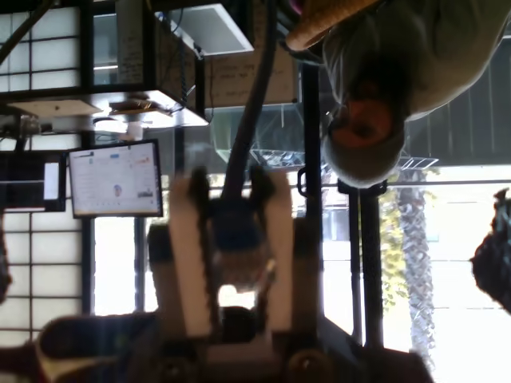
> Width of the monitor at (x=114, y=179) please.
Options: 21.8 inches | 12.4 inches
12.4 inches
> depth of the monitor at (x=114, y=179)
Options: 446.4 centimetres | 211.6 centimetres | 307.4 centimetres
211.6 centimetres
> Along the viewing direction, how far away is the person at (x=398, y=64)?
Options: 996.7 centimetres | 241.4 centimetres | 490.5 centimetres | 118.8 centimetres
118.8 centimetres
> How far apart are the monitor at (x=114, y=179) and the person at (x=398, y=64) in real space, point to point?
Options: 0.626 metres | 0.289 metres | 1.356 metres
1.356 metres
